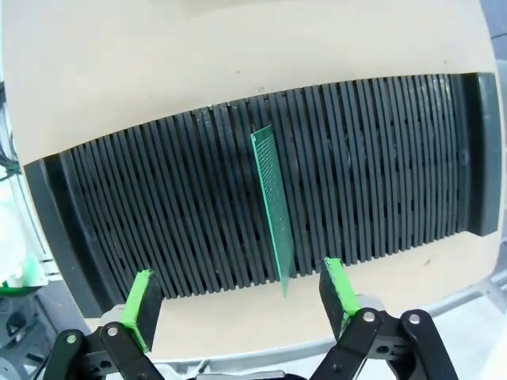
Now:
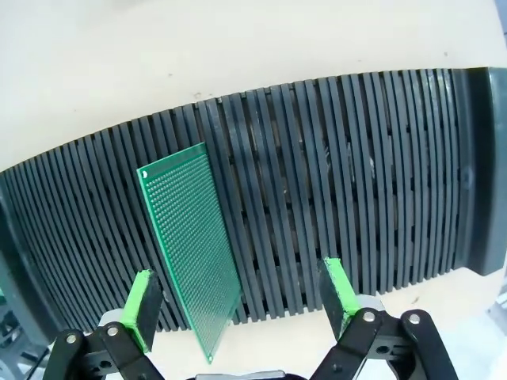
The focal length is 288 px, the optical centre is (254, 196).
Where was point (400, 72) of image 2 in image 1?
[413, 76]
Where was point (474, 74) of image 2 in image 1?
[467, 78]
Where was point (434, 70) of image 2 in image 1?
[437, 75]
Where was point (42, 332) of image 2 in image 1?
[96, 301]
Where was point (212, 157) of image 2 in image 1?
[276, 137]
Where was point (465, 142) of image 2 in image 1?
[461, 129]
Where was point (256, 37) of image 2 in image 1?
[305, 46]
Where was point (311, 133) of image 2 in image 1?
[349, 120]
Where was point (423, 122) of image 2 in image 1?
[429, 114]
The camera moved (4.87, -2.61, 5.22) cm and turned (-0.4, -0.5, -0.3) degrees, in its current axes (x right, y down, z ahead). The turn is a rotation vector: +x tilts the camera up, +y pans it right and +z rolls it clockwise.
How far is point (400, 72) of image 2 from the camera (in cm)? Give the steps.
Same point in image 1: (413, 76)
Lens distortion: too large to triangulate
Depth by eye ≈ 17.1 cm
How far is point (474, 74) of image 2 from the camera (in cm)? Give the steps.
Same point in image 1: (467, 78)
Lens distortion: too large to triangulate
Depth by eye ≈ 15.8 cm
